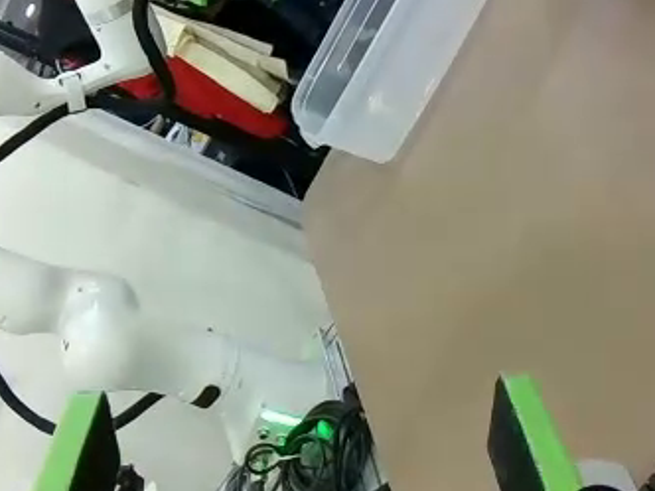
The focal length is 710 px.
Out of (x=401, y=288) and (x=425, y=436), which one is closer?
(x=425, y=436)

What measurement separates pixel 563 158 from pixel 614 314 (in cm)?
16.0

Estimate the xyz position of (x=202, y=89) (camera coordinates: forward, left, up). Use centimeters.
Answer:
(209.9, 37.8, 47.0)

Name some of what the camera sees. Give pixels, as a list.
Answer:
- clear box (399, 26)

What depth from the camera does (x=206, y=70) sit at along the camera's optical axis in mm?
1977

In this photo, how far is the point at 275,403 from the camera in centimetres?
100.9

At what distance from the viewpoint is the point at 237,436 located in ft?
3.338

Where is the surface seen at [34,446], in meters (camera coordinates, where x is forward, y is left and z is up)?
(2.246, 0.994, -0.704)

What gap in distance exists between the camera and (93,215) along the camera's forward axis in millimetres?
1950

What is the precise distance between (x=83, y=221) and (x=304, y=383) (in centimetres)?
115.4

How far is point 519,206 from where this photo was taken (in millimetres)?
569

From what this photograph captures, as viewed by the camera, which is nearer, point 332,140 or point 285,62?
point 332,140

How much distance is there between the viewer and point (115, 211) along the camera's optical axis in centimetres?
195.9

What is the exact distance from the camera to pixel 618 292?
426 millimetres

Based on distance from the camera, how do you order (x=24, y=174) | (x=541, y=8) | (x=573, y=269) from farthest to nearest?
(x=24, y=174) > (x=541, y=8) > (x=573, y=269)

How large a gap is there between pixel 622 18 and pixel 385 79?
30.3 centimetres

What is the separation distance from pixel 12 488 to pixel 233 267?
121.1 centimetres

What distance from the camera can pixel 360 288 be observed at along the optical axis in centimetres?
78.3
